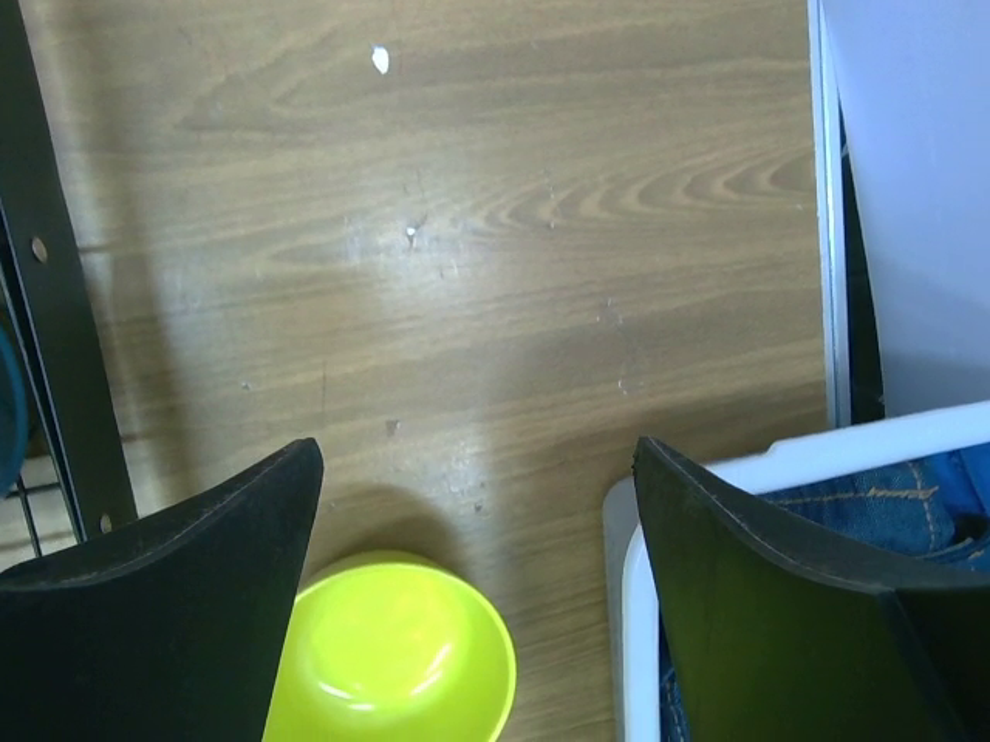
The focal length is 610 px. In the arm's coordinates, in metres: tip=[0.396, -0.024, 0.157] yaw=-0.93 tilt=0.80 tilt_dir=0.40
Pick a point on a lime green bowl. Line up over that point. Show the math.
Lime green bowl: at (396, 653)
Spot straight below the gripper: (414, 388)
Gap right in the image ≈ -0.013 m
Gap up in the image ≈ -0.129 m
Image right, in the arm's axes = (cos(yaw), sin(yaw)) = (cos(-0.93), sin(-0.93)) = (0.598, -0.802)
Image up, in the arm's axes = (-sin(yaw), cos(yaw)) = (0.802, 0.598)
Move = gap right * image right + gap up * image up = -0.013 * (0.598, -0.802) + (-0.129) * (0.802, 0.598) = (-0.111, -0.067) m
New position = tip + move = (0.396, -0.024) + (-0.111, -0.067) = (0.285, -0.091) m
Length of the move = sqrt((-0.111)^2 + (-0.067)^2) = 0.130 m
Lined up before moving (within 0.02 m)? 0.130 >= 0.02, so no
